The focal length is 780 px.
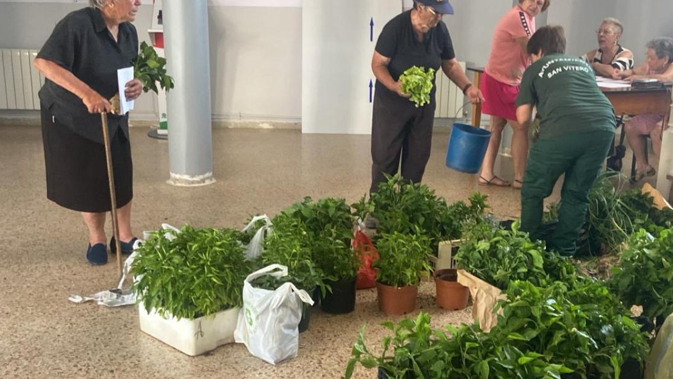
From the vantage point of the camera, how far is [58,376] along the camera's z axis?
3211mm

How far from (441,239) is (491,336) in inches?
62.0

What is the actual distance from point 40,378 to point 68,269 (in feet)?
4.12

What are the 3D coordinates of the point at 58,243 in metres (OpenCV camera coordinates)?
(-1.66, 0.32, 4.79)

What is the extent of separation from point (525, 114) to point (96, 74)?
90.3 inches

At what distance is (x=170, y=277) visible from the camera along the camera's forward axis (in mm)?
3277

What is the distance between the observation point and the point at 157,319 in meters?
3.49

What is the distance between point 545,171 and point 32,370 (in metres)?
2.71

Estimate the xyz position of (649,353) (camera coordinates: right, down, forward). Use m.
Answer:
(1.23, 0.64, 2.99)

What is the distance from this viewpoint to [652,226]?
13.9 feet

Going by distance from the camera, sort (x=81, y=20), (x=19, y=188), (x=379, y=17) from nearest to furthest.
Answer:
(x=81, y=20) → (x=19, y=188) → (x=379, y=17)

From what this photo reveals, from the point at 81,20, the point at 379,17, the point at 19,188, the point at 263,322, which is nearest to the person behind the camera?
the point at 263,322

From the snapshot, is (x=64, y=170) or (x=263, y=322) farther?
(x=64, y=170)

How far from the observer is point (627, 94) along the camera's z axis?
5.57 m

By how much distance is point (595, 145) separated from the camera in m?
4.12

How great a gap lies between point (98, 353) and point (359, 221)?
1.47 m

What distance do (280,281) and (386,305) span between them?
0.71 metres

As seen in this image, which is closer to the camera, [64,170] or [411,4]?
[64,170]

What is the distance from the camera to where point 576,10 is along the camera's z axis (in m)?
8.62

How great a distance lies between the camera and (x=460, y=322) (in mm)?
3792

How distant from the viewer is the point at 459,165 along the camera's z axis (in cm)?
522

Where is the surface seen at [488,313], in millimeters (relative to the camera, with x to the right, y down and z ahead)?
(655, 533, 3331)
